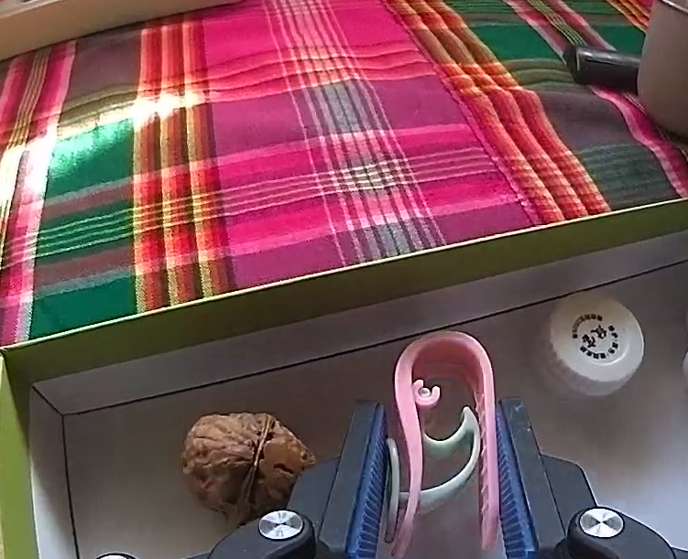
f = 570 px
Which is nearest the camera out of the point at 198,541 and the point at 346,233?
In the depth comparison of the point at 198,541 and the point at 346,233, the closer one is the point at 198,541.
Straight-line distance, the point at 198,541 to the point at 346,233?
The actual distance between the point at 198,541 and the point at 346,233 is close to 3.9 inches.
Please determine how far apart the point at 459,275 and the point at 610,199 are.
The point at 610,199 lies at a distance from the point at 459,275 of about 3.5 inches.
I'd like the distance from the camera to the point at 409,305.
The camera's distance to the point at 409,305 comes out to 5.4 inches.
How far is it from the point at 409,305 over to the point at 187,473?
The distance from the point at 409,305 to the point at 187,473 is 2.6 inches.
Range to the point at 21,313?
The camera is separated from the point at 21,313 by 6.1 inches.
